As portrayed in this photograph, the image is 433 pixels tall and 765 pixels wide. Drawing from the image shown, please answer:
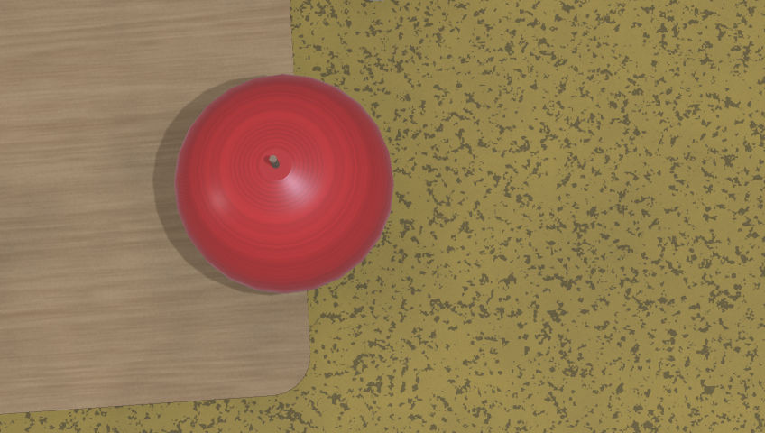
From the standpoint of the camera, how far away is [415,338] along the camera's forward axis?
3.654 ft

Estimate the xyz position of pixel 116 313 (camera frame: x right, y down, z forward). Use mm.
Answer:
(-93, 34, 1119)

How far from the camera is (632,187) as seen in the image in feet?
3.671

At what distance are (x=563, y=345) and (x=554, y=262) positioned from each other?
3.0 cm

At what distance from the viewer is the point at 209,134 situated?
1.067m

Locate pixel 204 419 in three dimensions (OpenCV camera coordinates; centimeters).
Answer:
(-6.2, 7.1, 111.3)

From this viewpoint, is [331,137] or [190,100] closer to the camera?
[331,137]

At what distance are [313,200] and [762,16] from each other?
185 millimetres

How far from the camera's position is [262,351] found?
3.656 ft

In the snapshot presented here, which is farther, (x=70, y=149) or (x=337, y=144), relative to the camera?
(x=70, y=149)

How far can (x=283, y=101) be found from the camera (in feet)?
3.493

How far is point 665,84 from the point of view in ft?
3.690

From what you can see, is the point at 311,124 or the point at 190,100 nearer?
the point at 311,124

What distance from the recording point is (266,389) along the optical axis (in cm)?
111.2

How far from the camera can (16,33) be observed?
3.736 feet

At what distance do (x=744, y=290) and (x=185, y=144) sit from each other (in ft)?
0.664

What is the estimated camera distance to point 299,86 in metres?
1.072

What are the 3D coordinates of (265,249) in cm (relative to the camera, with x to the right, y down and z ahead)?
(-3.9, 1.1, 106.0)

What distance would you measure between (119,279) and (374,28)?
0.127 metres

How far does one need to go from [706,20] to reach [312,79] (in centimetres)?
14.8

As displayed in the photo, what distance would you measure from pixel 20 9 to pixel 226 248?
13.7 cm
